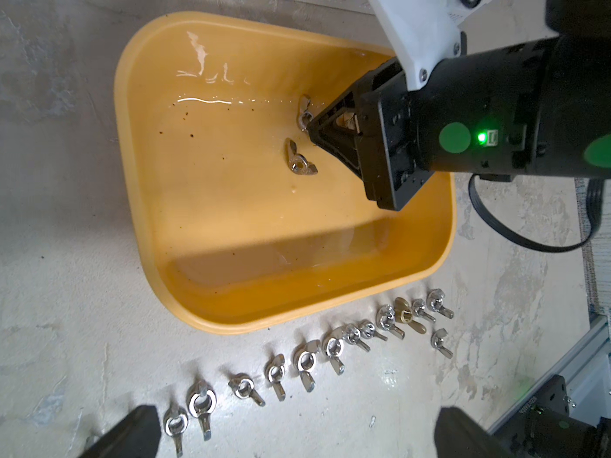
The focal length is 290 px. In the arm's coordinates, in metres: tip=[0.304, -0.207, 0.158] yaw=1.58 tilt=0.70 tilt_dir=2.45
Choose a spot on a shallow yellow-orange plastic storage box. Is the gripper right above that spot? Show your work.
Shallow yellow-orange plastic storage box: pixel (266, 244)
Going straight down, the gripper lands at: (209, 335)
Offset right in the image: about 0.043 m
Offset up in the image: about 0.065 m
Image right, in the arm's axes = (cos(yaw), sin(yaw)) = (cos(1.58), sin(1.58)) = (-0.009, 1.000)
Image up, in the arm's axes = (-sin(yaw), cos(yaw)) = (-1.000, -0.009)
Move = offset right * image right + offset up * image up = 0.043 * (-0.009, 1.000) + 0.065 * (-1.000, -0.009) = (-0.065, 0.042) m
New position = tip + move = (0.304, -0.207) + (-0.065, 0.042) = (0.239, -0.165) m
Distance to move = sqrt((-0.065)^2 + 0.042^2) = 0.077 m
Lined up (within 0.02 m)? 0.077 >= 0.02, so no
